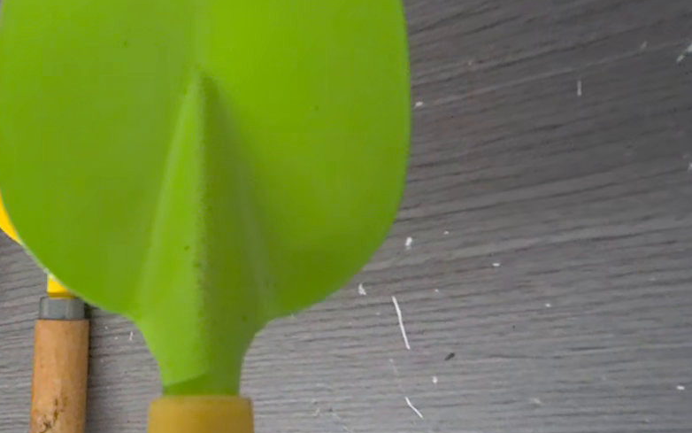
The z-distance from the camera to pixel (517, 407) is 20 centimetres.
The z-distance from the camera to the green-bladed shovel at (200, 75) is 9 centimetres.
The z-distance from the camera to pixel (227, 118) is 9 centimetres.
